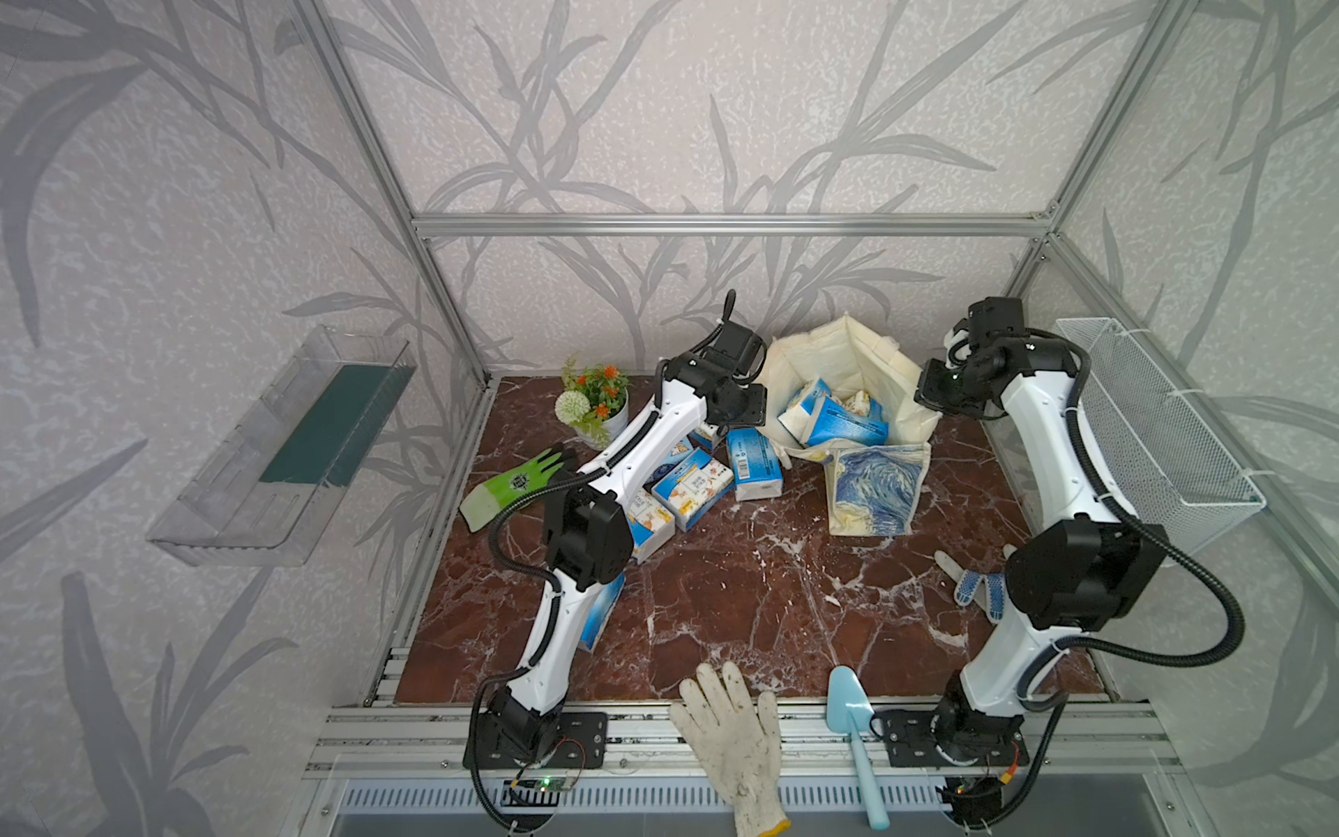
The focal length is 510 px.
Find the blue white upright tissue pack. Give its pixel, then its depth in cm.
(754, 462), 97.4 cm
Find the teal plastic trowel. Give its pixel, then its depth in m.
(849, 712), 0.774 m
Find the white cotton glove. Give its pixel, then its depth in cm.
(742, 755), 72.2 cm
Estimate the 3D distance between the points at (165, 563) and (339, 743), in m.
0.398
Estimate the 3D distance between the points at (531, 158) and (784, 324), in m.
0.610
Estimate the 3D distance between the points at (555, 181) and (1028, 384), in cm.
81.7
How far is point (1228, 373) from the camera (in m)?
0.667
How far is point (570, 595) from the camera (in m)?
0.599
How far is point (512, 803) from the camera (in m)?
0.726
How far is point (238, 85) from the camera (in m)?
0.629
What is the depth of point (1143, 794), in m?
0.718
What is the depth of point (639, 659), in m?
0.825
